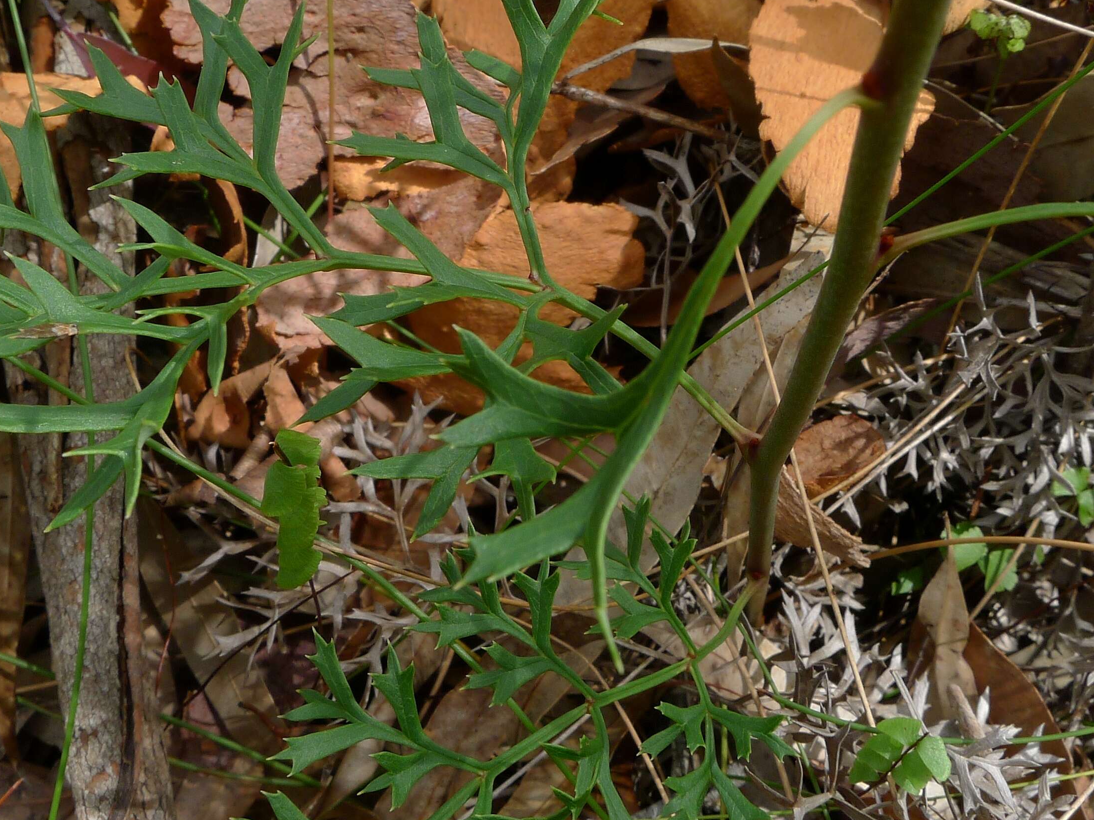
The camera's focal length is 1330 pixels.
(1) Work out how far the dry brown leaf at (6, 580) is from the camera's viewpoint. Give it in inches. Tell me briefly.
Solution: Depth: 10.6 in.
